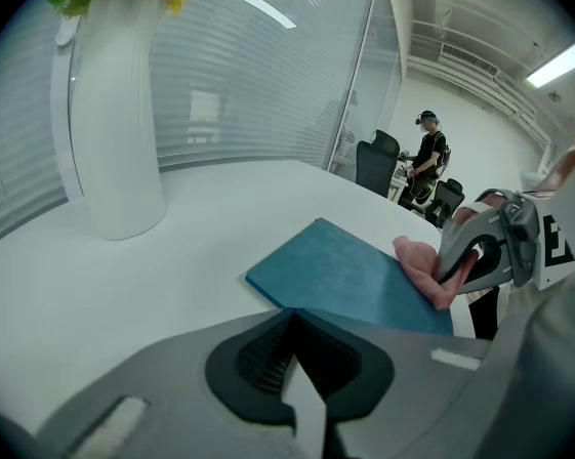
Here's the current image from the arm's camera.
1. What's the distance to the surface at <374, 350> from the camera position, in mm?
47
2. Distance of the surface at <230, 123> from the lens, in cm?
36.8
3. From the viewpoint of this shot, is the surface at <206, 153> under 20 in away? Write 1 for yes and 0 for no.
1
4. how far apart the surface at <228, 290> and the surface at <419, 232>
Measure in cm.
47.0
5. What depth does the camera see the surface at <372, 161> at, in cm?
105.4
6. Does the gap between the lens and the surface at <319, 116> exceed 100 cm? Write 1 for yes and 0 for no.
0
